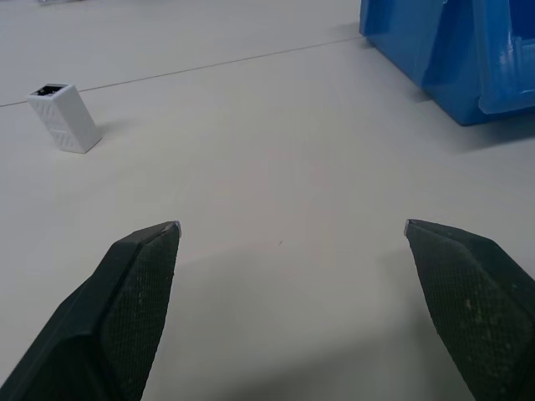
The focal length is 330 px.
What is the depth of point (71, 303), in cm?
6.1
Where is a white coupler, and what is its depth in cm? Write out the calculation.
Position in the image: (63, 119)
Edge pixels: (48, 129), (84, 105)
Span in pixels = √((84 - 48)² + (129 - 105)²) = 43 px
Real span ≈ 2.5 cm
Depth = focal length · real span / span in pixels = 330 · 2.5 / 43 = 19.2 cm
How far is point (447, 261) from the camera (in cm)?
7.9
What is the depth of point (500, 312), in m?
0.061
